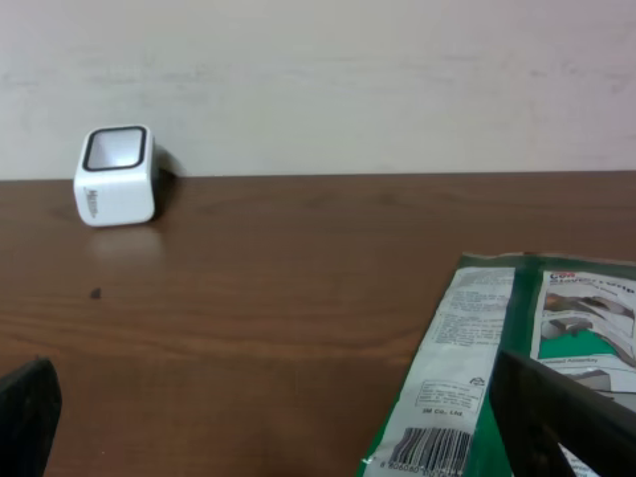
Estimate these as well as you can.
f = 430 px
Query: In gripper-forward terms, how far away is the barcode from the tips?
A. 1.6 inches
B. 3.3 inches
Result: B
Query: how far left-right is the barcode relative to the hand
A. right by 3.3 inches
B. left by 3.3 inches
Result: A
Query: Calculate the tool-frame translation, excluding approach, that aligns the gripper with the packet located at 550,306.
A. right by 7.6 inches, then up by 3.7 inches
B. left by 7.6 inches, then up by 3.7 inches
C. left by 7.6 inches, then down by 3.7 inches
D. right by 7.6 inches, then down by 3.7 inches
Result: D
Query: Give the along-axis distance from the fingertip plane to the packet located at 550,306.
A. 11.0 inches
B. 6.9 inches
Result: B
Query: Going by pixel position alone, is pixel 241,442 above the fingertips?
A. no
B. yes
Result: A
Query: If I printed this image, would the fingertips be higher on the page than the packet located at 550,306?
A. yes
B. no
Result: B
